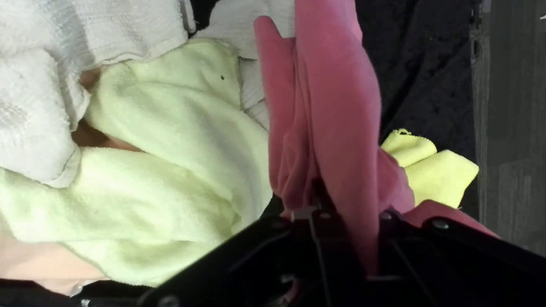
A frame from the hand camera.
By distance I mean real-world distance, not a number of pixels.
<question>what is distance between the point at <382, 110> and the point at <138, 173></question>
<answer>~27.0 centimetres</answer>
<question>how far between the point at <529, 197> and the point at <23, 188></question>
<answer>~177.9 centimetres</answer>
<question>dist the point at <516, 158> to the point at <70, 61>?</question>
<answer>~163.3 centimetres</answer>
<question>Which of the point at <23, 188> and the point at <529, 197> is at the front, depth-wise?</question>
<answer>the point at <23, 188></answer>
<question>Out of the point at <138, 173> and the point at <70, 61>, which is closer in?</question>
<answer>the point at <70, 61></answer>
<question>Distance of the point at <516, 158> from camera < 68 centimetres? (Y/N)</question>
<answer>N</answer>
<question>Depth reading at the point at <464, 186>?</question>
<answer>~37.6 centimetres</answer>
